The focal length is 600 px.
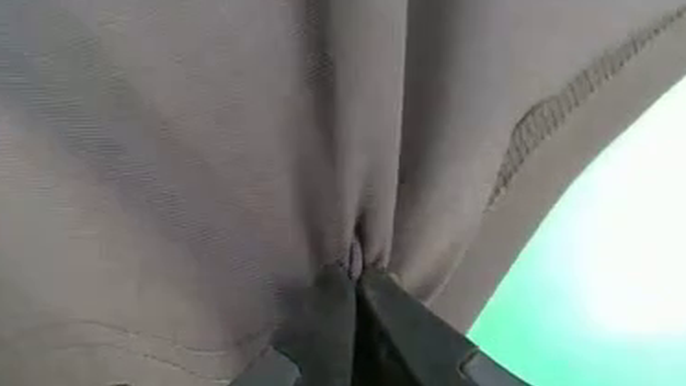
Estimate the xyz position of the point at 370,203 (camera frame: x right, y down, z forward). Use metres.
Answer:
(0.005, 0.002, 0.118)

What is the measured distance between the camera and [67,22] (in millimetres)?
102

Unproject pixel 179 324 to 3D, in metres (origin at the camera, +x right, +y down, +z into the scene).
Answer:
(-0.033, 0.027, 0.118)

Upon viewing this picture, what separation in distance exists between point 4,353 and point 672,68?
0.493 ft

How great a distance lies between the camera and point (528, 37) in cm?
12.4

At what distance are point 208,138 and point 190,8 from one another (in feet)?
0.080

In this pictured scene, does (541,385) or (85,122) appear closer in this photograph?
(85,122)

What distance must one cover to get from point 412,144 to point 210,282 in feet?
0.161

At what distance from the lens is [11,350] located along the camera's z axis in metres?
0.110

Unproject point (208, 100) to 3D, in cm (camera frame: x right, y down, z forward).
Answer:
(-2.6, -1.8, 11.1)

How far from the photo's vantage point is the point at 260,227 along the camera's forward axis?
117 millimetres

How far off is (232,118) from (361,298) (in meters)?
0.044

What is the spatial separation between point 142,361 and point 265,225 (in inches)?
1.49

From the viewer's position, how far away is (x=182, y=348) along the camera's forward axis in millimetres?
119

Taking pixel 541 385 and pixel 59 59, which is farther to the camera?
pixel 541 385

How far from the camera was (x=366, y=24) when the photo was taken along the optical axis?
0.112 metres

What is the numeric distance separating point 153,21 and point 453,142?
63 mm

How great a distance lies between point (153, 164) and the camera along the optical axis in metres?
0.110

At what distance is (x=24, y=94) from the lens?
102 millimetres

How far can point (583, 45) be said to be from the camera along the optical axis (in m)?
0.130
